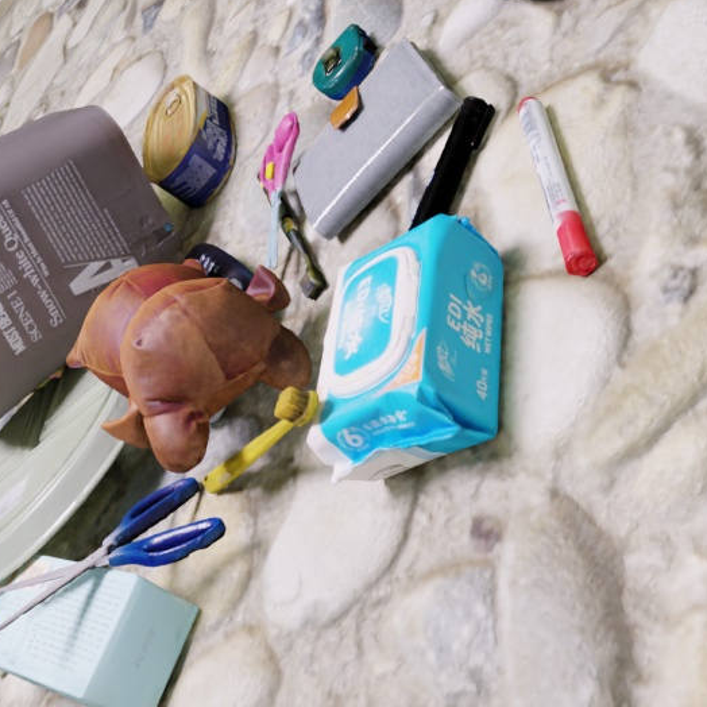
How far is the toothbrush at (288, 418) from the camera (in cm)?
70.6
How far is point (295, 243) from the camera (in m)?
0.889
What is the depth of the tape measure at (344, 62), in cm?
95.4
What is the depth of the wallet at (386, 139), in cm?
85.1
